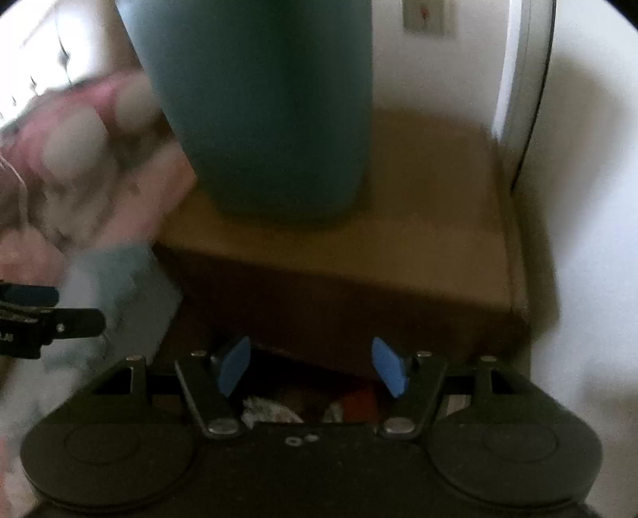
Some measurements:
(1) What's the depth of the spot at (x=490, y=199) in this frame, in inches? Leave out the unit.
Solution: 11.8
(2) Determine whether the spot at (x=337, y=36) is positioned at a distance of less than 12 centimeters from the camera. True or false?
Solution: false
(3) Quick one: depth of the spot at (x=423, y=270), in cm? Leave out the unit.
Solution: 26.1
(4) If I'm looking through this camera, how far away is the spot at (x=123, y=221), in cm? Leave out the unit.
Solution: 36.2
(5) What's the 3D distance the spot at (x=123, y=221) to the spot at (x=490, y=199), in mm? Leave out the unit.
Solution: 495
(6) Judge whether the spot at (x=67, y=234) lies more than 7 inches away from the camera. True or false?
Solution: true
